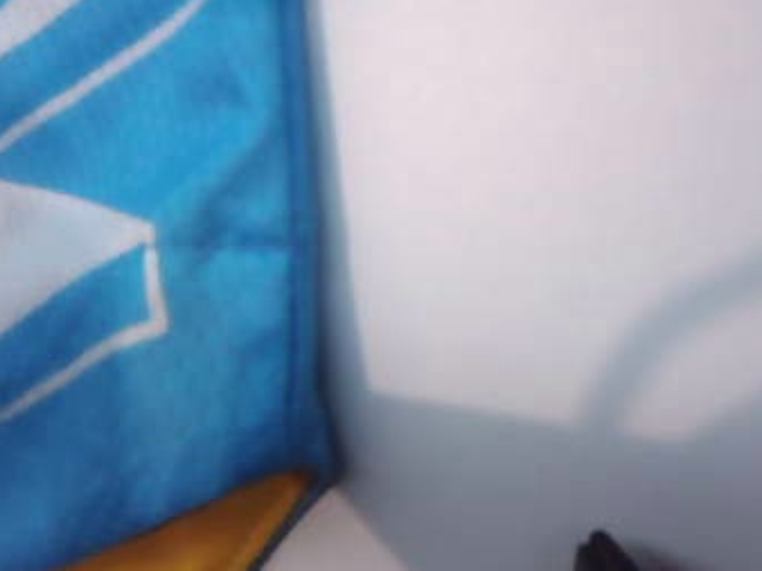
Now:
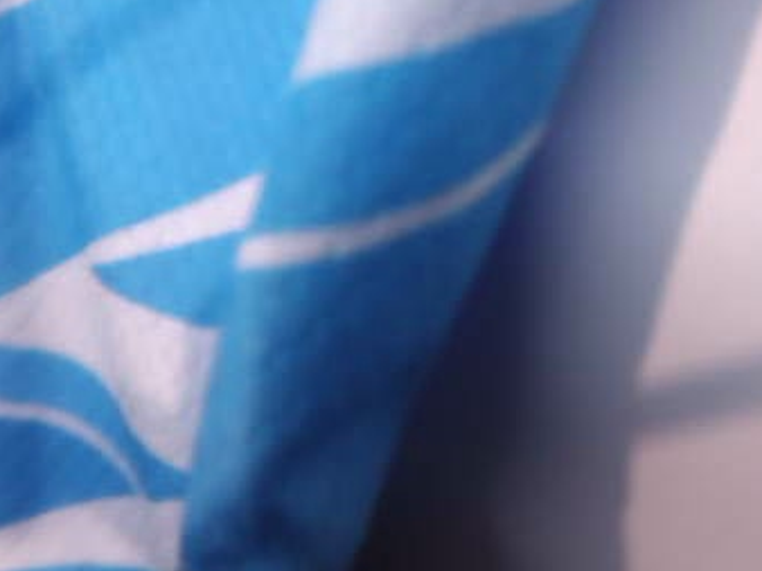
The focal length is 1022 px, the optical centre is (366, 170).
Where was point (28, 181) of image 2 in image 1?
out of view
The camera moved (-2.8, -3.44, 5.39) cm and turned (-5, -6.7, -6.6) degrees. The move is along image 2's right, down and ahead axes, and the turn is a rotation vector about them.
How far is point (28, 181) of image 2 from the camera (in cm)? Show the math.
In image 1: out of view, so can't triangulate
Depth by eye ≈ 12.0 cm
